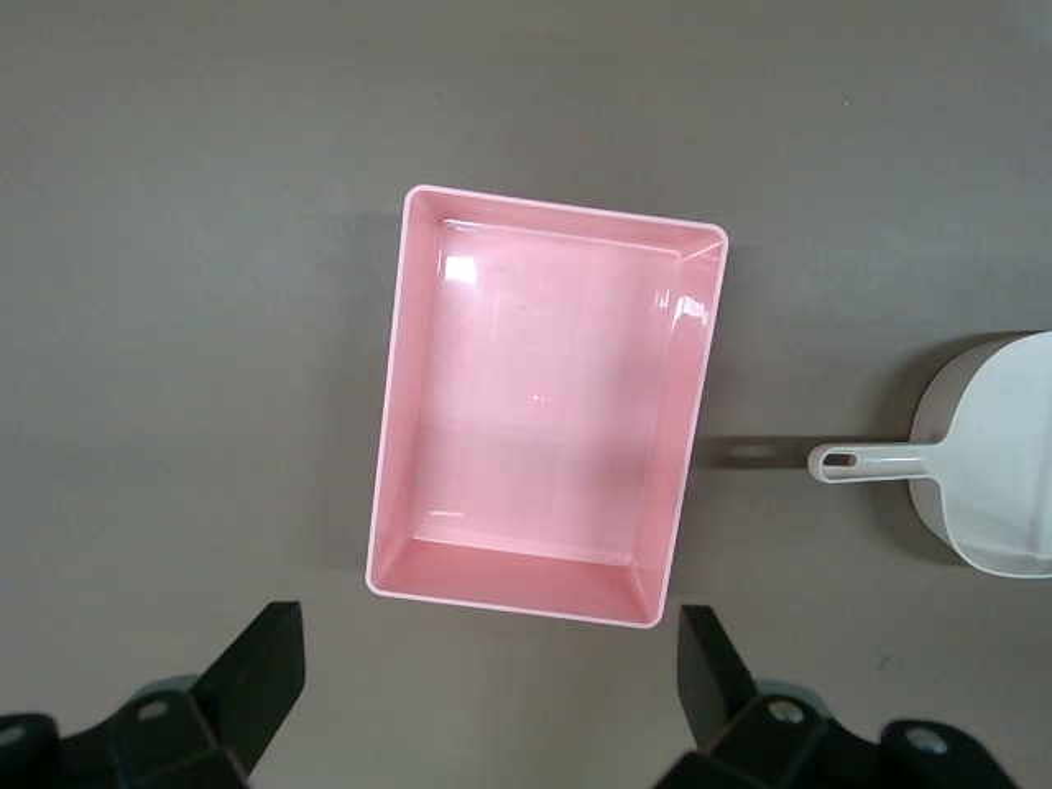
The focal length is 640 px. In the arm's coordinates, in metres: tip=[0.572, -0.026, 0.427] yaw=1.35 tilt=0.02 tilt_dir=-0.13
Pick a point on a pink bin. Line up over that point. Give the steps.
Pink bin: pixel (536, 411)
Spot straight below the gripper: (519, 419)
Gap right in the image ~ 0.016 m
Gap up in the image ~ 0.007 m
Image right, in the arm's axes = (cos(yaw), sin(yaw)) = (cos(1.35), sin(1.35)) = (0.219, 0.976)
Image up, in the arm's axes = (-sin(yaw), cos(yaw)) = (-0.976, 0.219)
Move = gap right * image right + gap up * image up = 0.016 * (0.219, 0.976) + 0.007 * (-0.976, 0.219) = (-0.003, 0.017) m
New position = tip + move = (0.572, -0.026) + (-0.003, 0.017) = (0.569, -0.009) m
Length of the move = sqrt((-0.003)**2 + 0.017**2) = 0.017 m
Lined up before moving (within 0.02 m)? 0.017 < 0.02, so yes
